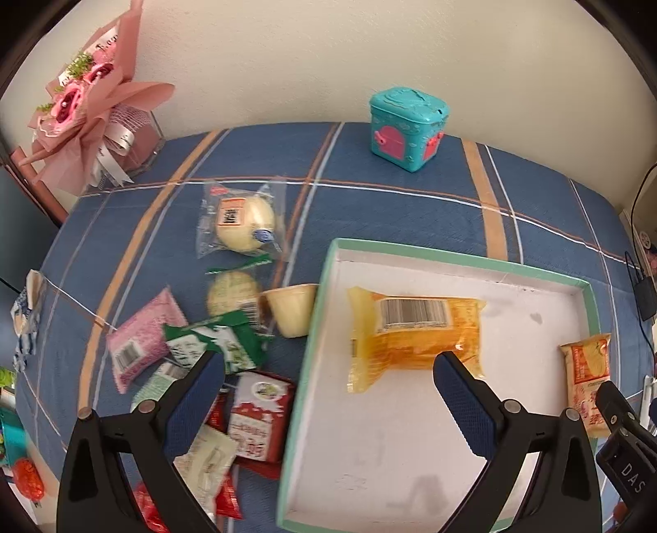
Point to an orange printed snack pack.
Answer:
(585,381)

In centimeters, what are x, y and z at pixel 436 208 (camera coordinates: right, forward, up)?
(11.5, 24.2, 7.7)

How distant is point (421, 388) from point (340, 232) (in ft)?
0.510

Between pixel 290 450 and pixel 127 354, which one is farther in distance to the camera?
pixel 127 354

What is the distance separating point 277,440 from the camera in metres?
0.145

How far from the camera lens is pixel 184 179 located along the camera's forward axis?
0.310 m

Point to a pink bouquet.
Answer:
(86, 102)

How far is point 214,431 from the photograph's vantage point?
0.480 feet

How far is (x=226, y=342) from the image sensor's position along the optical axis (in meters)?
0.163

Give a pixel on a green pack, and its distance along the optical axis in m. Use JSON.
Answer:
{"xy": [217, 340], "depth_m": 0.161}

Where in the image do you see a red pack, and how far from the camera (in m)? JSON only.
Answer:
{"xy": [258, 417], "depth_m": 0.152}

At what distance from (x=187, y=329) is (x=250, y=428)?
88 mm

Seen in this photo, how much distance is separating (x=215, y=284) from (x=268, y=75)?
0.359m

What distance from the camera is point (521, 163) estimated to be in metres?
0.283

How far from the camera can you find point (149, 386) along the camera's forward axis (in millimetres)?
151

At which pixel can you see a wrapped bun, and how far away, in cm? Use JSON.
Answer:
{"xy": [244, 221], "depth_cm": 20.4}

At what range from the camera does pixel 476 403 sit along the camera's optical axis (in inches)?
2.63

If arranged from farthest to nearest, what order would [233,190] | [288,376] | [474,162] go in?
[474,162]
[233,190]
[288,376]

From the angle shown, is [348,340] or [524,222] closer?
[348,340]

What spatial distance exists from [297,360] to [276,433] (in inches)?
2.42

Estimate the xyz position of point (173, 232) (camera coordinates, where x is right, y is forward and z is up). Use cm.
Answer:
(-18.7, 26.2, 6.0)

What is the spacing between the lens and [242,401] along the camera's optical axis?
0.157 m

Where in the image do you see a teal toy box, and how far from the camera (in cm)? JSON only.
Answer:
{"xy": [406, 127], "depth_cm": 22.2}
